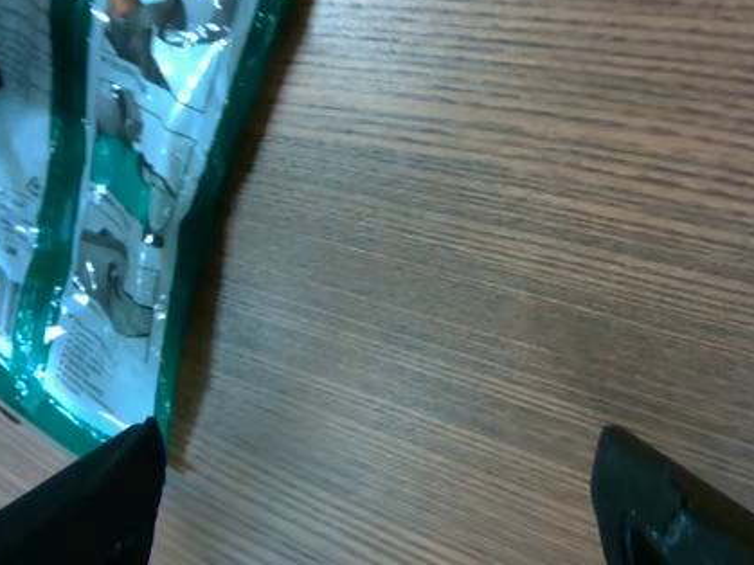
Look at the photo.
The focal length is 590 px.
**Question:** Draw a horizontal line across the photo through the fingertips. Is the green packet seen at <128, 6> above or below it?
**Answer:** Above.

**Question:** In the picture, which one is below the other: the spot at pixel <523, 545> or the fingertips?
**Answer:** The spot at pixel <523, 545>.

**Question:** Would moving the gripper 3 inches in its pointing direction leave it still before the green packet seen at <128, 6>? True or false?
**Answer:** True.

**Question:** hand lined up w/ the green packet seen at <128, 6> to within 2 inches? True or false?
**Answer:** False.

